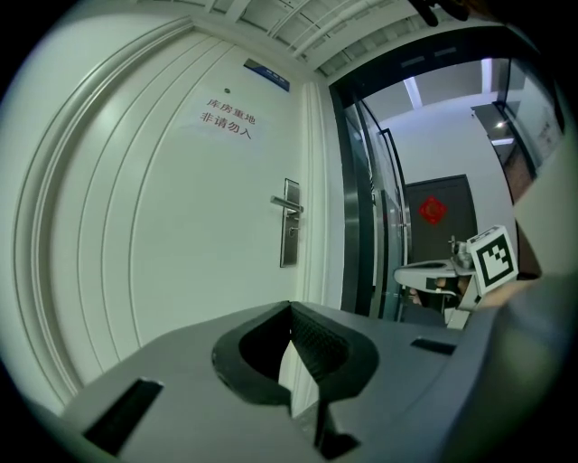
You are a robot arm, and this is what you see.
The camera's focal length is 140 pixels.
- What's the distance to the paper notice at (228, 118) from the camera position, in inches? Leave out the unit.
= 14.8
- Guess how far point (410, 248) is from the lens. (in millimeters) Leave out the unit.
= 1080
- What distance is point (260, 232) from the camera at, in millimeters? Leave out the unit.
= 433
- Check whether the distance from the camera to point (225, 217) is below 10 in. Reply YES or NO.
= NO
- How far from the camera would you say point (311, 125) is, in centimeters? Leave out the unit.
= 63.1
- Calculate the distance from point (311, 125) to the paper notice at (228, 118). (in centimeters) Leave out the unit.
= 45.9
